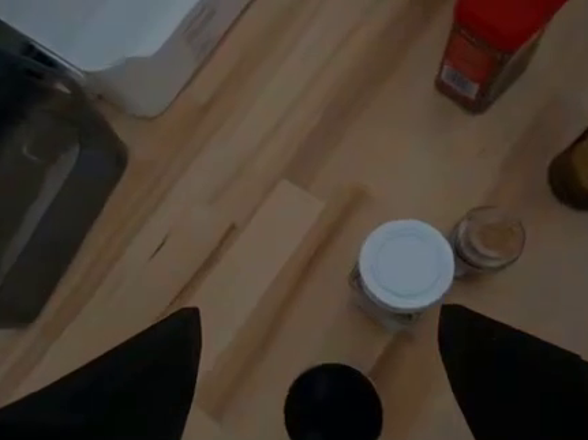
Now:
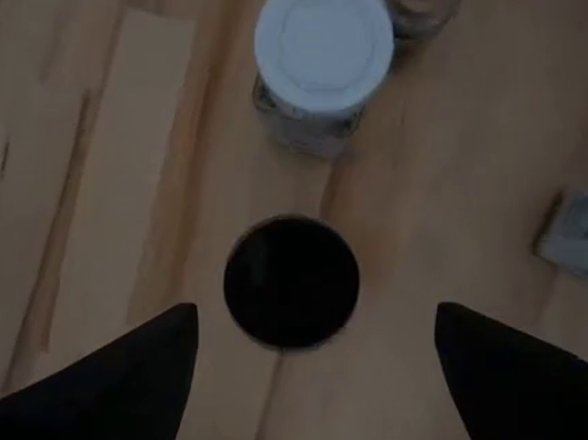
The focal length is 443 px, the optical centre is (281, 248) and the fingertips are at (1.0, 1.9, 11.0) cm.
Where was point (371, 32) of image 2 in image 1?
[439, 268]
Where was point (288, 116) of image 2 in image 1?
[368, 297]
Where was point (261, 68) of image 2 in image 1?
[359, 265]
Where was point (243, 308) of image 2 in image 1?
[295, 420]
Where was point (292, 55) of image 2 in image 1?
[382, 264]
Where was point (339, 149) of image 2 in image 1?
[400, 328]
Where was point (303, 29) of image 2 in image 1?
[395, 251]
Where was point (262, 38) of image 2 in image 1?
[366, 250]
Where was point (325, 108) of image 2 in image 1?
[394, 303]
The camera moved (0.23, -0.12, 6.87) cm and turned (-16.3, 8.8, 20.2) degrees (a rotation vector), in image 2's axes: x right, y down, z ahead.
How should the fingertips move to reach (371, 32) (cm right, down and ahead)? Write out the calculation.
Same point in image 1: (439, 268)
Lens distortion: small
Corrected for the turn = (439, 268) rotated by (16.3, -8.8, -20.2) degrees = (347, 99)
Disparity in y = 99 - 32 = 67 px
Pixels from centre = 99 - 248 = -149 px
Depth = (focal length * move down - pixels from centre * move ahead) / disparity = (443 * (-0.12) - (-149) * 6.87) / 67 = (-53.16 - (-1023.63)) / 67 = 970.47 / 67 = 14.5 cm
Right of the camera = (x - centre x) * depth / focal length = (371 - 281) * 14.5 / 443 = 2.9 cm
Down from the camera = (y - centre y) * depth / focal length = (32 - 248) * 14.5 / 443 = -7.1 cm
From the fingertips = (right, down, depth) - fingertips = (2.9, -7.1, 14.5) - (1.0, 1.9, 11.0) = (1.9, -9.0, 3.5) cm
Would closing now pinch that exact spot? no
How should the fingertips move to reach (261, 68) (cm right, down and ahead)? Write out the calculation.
Same point in image 1: (359, 265)
Lens distortion: small
Corrected for the turn = (359, 265) rotated by (16.3, -8.8, -20.2) degrees = (271, 123)
Disparity in y = 123 - 68 = 55 px
Pixels from centre = 123 - 248 = -125 px
Depth = (focal length * move down - pixels from centre * move ahead) / disparity = (443 * (-0.12) - (-125) * 6.87) / 55 = (-53.16 - (-858.75)) / 55 = 805.59 / 55 = 14.6 cm
Right of the camera = (x - centre x) * depth / focal length = (261 - 281) * 14.6 / 443 = -0.7 cm
Down from the camera = (y - centre y) * depth / focal length = (68 - 248) * 14.6 / 443 = -5.9 cm
From the fingertips = (right, down, depth) - fingertips = (-0.7, -5.9, 14.6) - (1.0, 1.9, 11.0) = (-1.7, -7.8, 3.6) cm
Would closing now pinch that exact spot? no
